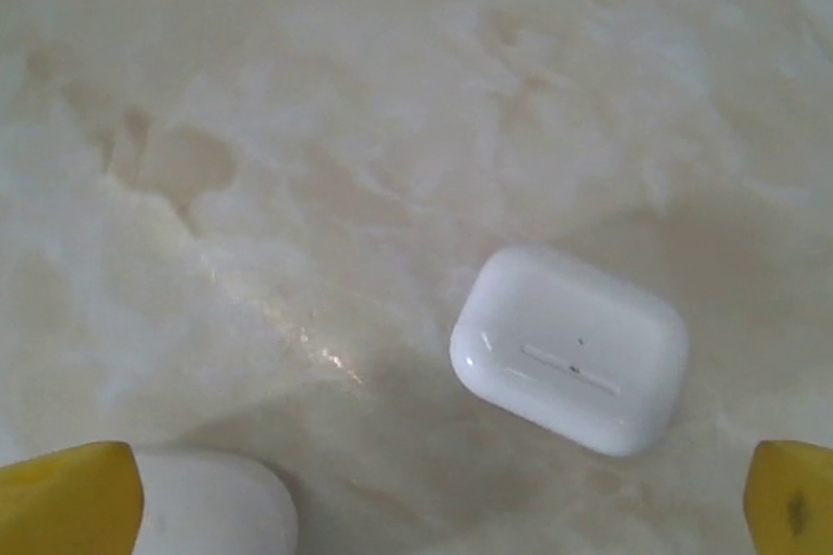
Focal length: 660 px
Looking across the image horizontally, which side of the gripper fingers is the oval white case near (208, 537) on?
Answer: left
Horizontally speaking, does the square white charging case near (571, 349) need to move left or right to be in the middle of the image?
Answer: left
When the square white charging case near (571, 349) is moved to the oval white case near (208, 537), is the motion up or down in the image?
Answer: down
